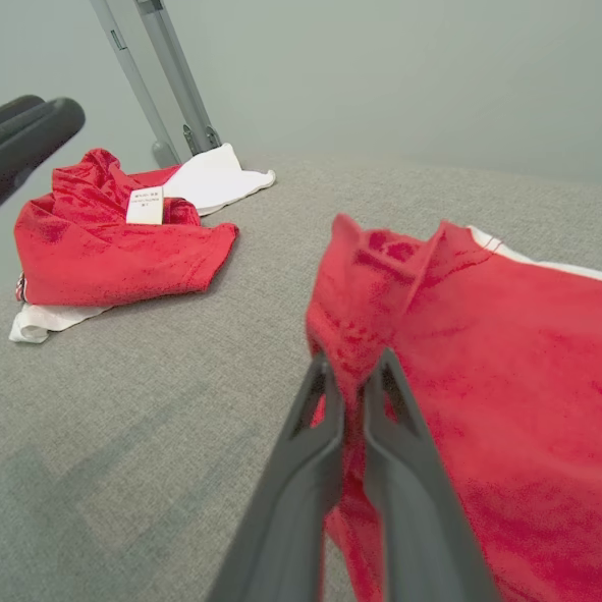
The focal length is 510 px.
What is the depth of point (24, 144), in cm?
18.8
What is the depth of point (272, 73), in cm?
90.9
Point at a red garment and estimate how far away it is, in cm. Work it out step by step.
Pixel: (101, 260)
Edges: (15, 227), (235, 227)
Span in the image = 235 − 15 = 220 px
Real span ≈ 16.4 cm
Distance from the camera = focal length × real span / span in the image = 510 × 16.4 / 220 = 38.0 cm
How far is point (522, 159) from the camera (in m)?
0.69
